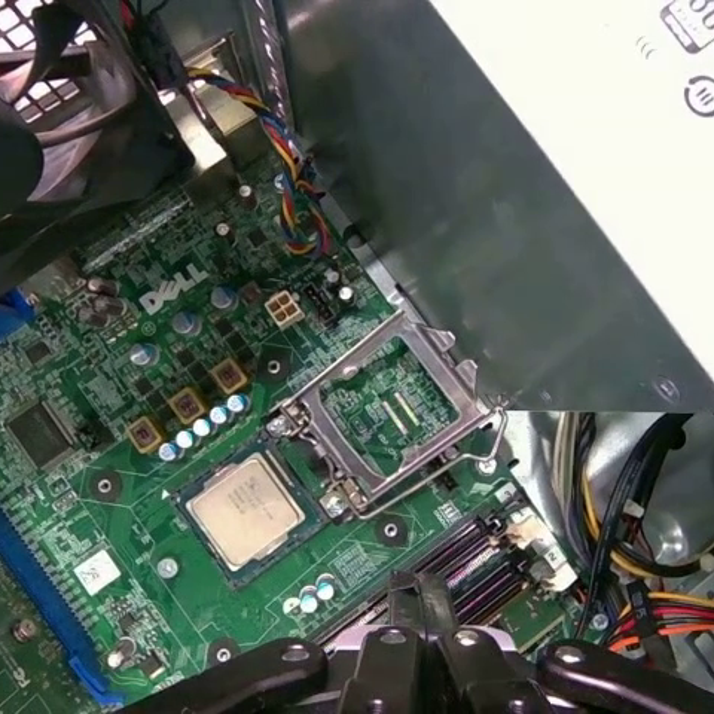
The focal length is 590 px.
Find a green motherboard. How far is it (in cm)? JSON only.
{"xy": [186, 561], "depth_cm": 21.5}
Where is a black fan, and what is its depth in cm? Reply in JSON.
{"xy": [5, 194], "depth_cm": 13.4}
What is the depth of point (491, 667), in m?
0.100
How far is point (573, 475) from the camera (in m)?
0.214
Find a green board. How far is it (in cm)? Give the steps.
Position in the image: (101, 513)
Edges: (38, 557), (387, 304)
Span in the image = √((387 − 38)² + (557 − 304)²) = 431 px
True span ≈ 15.8 cm
Distance = focal length × true span / span in the image = 590 × 15.8 / 431 = 21.6 cm
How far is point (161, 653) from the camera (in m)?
0.211
